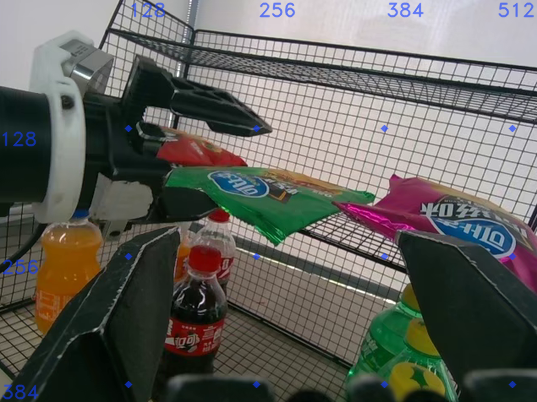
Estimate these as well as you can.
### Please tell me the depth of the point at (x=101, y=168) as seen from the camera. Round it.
15 cm.

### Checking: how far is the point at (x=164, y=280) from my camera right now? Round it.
9 cm.

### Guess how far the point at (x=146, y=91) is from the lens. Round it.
15 cm.

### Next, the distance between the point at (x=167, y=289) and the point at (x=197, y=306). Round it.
22 cm.

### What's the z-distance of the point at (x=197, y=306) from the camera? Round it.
29 cm.

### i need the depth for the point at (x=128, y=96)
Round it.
15 cm.

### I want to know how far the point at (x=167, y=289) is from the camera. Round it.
9 cm.

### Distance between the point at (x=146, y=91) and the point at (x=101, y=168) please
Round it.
4 cm.

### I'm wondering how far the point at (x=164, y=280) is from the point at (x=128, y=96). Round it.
10 cm.

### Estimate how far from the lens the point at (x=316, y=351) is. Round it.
43 cm.

